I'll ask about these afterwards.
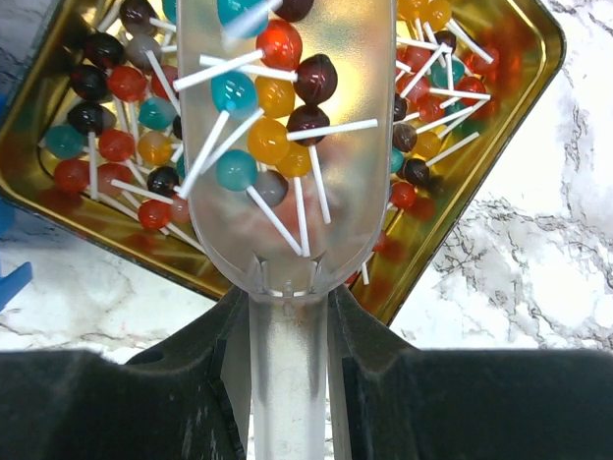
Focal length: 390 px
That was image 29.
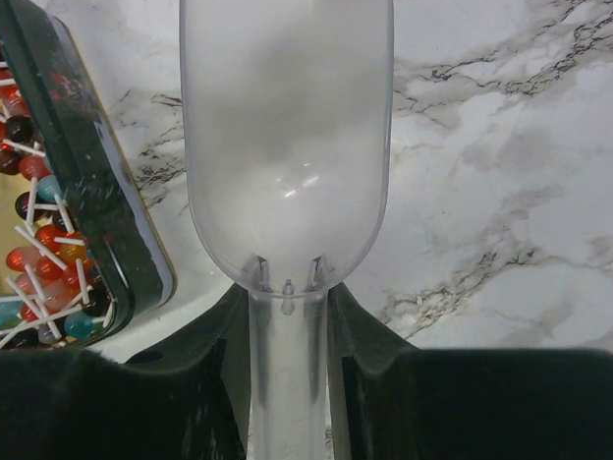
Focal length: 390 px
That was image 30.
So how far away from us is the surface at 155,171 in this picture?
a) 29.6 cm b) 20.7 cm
b
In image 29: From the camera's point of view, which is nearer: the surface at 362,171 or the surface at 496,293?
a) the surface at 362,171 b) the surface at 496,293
a
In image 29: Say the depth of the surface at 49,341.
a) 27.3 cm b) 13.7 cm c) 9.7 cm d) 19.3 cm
d
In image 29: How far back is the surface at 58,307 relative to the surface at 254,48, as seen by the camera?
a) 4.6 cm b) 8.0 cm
b
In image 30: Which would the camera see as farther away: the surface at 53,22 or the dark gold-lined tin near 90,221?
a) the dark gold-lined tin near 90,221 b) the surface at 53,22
b
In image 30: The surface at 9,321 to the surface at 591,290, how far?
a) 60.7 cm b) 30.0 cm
b
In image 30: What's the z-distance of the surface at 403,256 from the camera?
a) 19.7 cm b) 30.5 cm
a
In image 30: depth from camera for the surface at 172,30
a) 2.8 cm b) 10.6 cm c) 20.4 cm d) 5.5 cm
c
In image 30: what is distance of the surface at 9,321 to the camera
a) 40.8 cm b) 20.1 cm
b
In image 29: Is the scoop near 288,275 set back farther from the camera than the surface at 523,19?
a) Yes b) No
b
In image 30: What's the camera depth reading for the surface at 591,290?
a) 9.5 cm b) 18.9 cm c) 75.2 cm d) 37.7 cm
b
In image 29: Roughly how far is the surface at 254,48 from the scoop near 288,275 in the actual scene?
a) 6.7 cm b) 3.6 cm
a
